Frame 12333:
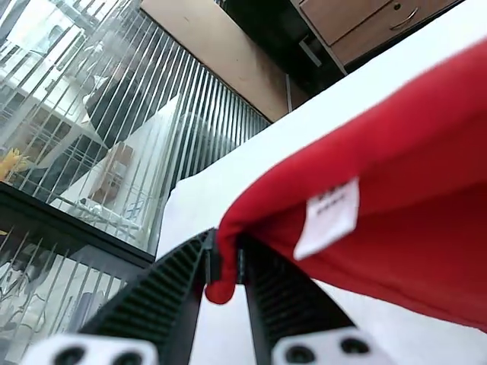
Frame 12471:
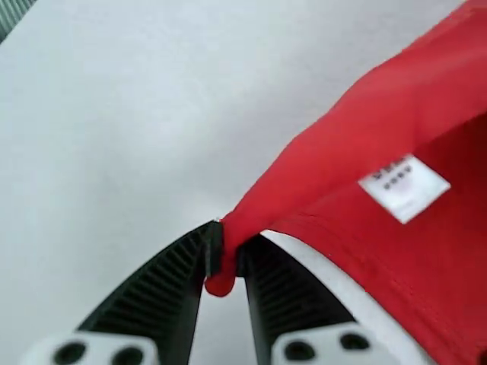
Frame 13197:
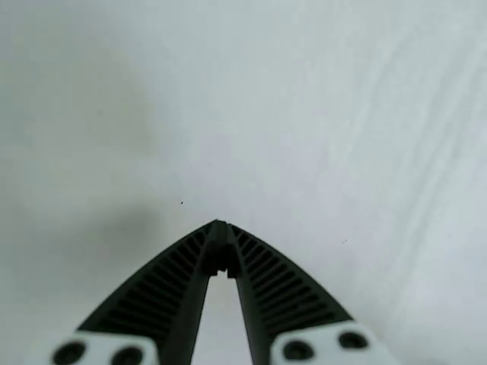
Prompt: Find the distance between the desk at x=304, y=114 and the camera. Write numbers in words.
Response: fifteen centimetres

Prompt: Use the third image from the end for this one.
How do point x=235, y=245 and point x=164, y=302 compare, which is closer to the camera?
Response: point x=164, y=302

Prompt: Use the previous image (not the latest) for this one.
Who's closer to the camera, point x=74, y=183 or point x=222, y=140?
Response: point x=222, y=140

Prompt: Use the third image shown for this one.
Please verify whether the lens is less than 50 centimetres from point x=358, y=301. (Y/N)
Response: Y

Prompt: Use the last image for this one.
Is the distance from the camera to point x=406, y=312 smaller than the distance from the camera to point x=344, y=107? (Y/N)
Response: N

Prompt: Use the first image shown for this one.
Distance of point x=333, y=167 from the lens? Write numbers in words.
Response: ten centimetres

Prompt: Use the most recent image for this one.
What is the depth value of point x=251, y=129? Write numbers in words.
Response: fifteen centimetres

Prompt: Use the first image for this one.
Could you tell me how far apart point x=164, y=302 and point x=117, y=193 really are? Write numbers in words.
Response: eighty-eight centimetres

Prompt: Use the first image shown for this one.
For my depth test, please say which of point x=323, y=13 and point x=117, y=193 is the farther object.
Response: point x=323, y=13

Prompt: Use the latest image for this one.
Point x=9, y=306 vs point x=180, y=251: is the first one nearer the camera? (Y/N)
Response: N

